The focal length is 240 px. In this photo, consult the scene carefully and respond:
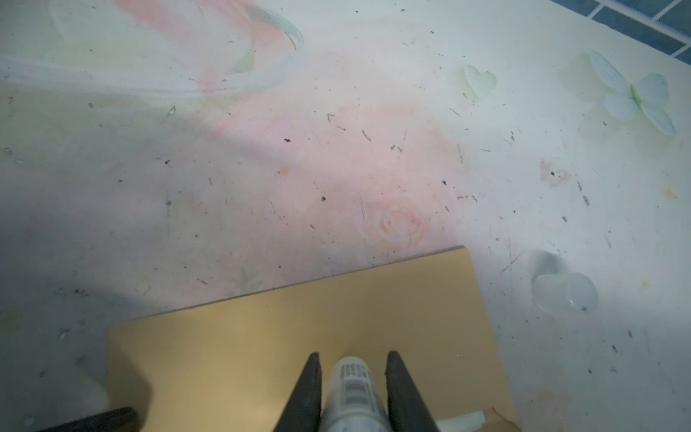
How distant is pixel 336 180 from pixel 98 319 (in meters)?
0.153

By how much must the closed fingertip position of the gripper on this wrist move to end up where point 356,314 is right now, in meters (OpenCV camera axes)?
(0.005, 0.001, 0.058)

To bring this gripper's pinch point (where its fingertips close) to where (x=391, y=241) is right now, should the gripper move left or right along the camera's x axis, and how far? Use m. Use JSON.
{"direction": "right", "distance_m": 0.029}

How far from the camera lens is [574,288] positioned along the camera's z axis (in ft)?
0.520

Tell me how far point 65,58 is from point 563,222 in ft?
1.253

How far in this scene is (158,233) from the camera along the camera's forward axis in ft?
0.477

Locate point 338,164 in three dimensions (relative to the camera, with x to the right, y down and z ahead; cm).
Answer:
(-0.9, -4.2, 17.8)

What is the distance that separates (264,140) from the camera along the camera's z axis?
173 millimetres

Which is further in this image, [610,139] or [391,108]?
[610,139]

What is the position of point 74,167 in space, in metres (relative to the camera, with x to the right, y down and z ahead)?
(-0.167, -0.033, 0.147)

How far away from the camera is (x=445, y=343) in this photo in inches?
6.12

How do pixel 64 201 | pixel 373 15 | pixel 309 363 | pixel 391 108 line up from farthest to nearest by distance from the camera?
pixel 373 15 > pixel 391 108 > pixel 64 201 > pixel 309 363

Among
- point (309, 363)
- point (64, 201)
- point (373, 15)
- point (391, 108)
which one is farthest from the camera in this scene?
point (373, 15)

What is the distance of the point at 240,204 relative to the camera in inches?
6.24

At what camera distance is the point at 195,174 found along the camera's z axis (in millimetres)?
158

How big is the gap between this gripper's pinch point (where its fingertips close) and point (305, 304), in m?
0.061

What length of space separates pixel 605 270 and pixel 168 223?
1.058 feet

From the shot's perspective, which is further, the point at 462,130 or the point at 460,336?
the point at 462,130

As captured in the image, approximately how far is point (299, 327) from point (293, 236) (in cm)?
5.2

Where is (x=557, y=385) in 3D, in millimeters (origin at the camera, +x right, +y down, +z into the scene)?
(140, 101, 164)

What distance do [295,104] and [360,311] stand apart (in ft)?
0.486

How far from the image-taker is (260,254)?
0.500ft

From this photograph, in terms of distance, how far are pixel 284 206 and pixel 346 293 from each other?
0.067 metres

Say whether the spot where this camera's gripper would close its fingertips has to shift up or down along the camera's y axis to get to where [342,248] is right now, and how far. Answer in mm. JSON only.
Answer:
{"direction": "up", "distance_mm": 37}

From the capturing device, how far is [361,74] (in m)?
0.204

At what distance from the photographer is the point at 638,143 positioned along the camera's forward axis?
0.243 meters
